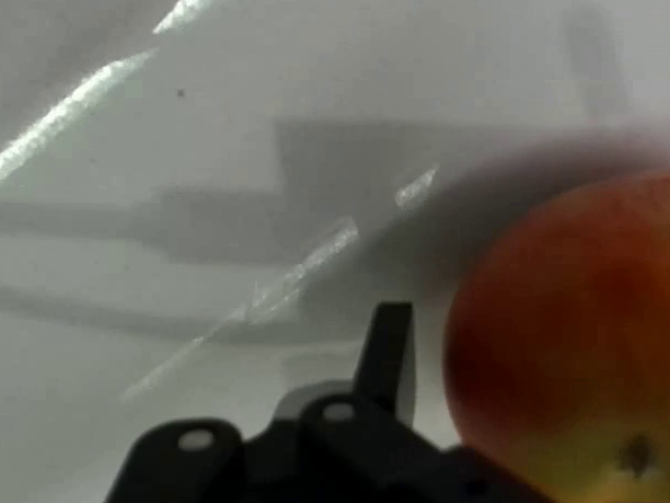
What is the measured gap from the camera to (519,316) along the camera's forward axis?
13.1 centimetres

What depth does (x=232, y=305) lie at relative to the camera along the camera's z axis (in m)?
0.18

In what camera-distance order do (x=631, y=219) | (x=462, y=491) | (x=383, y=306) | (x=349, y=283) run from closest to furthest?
1. (x=462, y=491)
2. (x=631, y=219)
3. (x=383, y=306)
4. (x=349, y=283)

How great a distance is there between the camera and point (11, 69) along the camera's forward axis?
0.15 metres

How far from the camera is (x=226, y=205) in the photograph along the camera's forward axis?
0.549 ft

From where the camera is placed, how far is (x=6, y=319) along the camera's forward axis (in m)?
0.18

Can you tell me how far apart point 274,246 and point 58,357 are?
5.4 cm

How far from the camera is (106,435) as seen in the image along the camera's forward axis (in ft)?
0.65

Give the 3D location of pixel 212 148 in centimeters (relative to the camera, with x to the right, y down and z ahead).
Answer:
(-2.3, -2.0, 16.1)

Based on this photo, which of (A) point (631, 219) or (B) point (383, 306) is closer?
(A) point (631, 219)

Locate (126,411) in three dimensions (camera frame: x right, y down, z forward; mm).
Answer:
(-46, 36, 194)

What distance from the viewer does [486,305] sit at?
0.14m

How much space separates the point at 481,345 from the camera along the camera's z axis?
0.14 m

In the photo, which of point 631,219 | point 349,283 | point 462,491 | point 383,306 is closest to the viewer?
point 462,491

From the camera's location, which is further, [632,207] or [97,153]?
[97,153]

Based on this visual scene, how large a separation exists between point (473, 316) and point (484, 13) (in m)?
0.06

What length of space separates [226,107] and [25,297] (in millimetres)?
60

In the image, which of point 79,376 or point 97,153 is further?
point 79,376

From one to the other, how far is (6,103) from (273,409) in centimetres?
8.6

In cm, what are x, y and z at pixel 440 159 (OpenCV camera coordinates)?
(2.1, -1.9, 16.1)

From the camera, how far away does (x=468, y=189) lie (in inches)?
6.48

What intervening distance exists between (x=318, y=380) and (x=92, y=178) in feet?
0.22

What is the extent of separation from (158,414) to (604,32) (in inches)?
5.12
